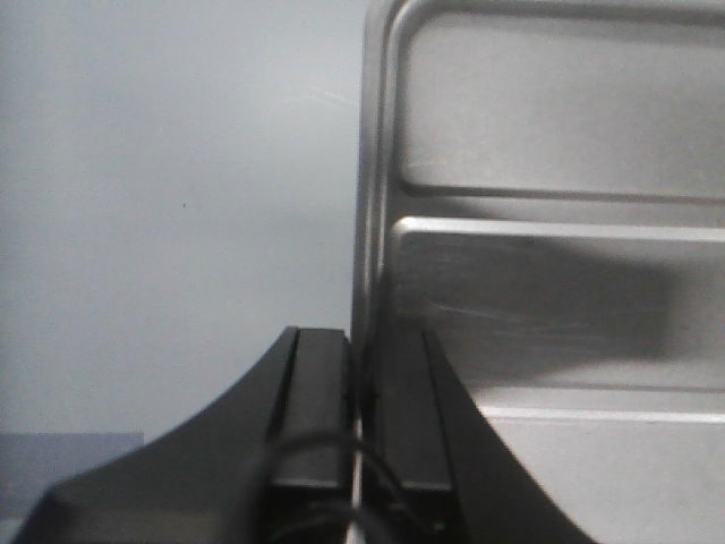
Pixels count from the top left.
the spot at (693, 20) vs the spot at (485, 466), which is further away
Return JSON. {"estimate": "spot at (693, 20)"}
the spot at (222, 456) vs the spot at (571, 457), which is further away
Return JSON. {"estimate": "spot at (571, 457)"}
the spot at (437, 419) vs the spot at (640, 31), which is further away
Return JSON. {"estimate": "spot at (640, 31)"}
Guess how far the spot at (511, 392) is from the lens. Answer in cm. Return JSON. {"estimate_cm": 13.5}
How far off is the spot at (222, 456) from the spot at (511, 392) (cm)? Return JSON. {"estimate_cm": 8.8}
So how far is the spot at (437, 419) from the spot at (571, 457) (cm)? Return JSON. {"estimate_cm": 7.3}
Say how far the spot at (640, 31) is from the spot at (485, 466). Answer in cm. Return JSON. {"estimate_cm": 10.2}
